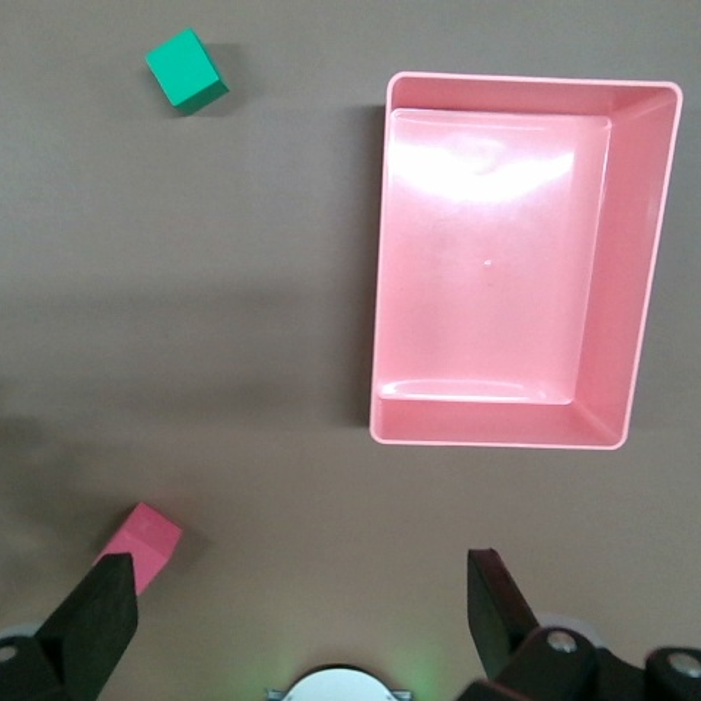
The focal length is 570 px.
Does dragging the pink bin at pixel (526, 190) rightward take it away from the middle of the image?
yes
Between the green cube at pixel (184, 72) and the image centre, which has the larger pixel x-coordinate, the centre or the object?
the centre
What sign is the pink bin at pixel (526, 190)'s horizontal offset from centre if leftward counts as positive, negative or positive?
negative
Should I tell someone to clear more table space for the pink bin at pixel (526, 190) than for the green cube at pixel (184, 72)?
yes
